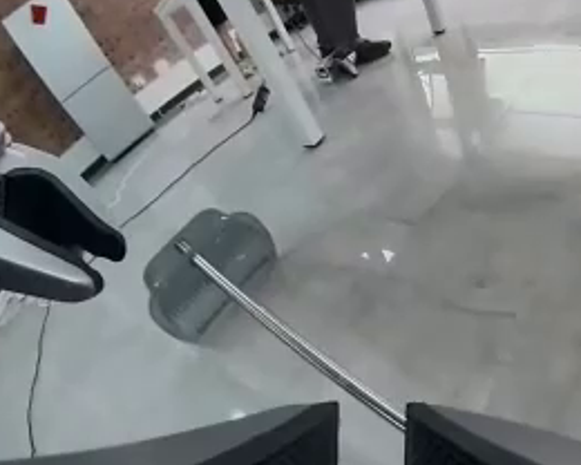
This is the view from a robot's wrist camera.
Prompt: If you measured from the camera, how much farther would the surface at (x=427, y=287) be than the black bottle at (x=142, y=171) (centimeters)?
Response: Not in this picture.

Prompt: Between the surface at (x=506, y=14) and the surface at (x=126, y=182), what's the distance (centimeters)?
Response: Approx. 218.5 cm.

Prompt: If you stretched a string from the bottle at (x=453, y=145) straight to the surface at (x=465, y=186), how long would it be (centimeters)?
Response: Not in view.

Prompt: Which is closer: the surface at (x=486, y=233), the surface at (x=229, y=159)?
Response: The surface at (x=486, y=233).

Prompt: Give a pixel on a pan, and its distance along the optical axis in centimeters.
Response: (x=211, y=273), 45.2 cm

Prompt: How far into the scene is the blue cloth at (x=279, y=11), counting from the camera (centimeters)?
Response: Not visible.

